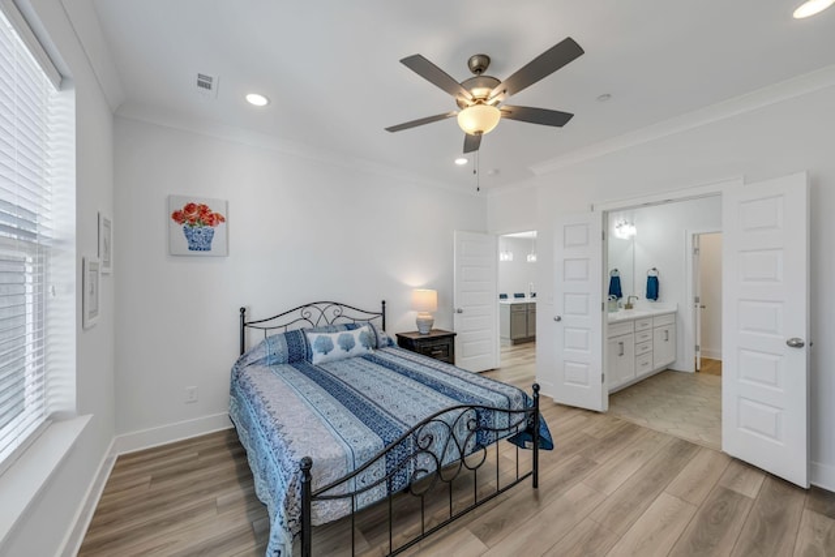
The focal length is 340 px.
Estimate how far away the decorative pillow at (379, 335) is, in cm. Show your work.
Edges: (370, 322), (377, 349)
True span ≈ 30.2 cm
Apparent span = √((377 − 370)² + (349 − 322)²) = 28 px
Distance from the camera = focal length × true span ÷ apparent span = 340 × 30.2 ÷ 28 = 366.7 cm
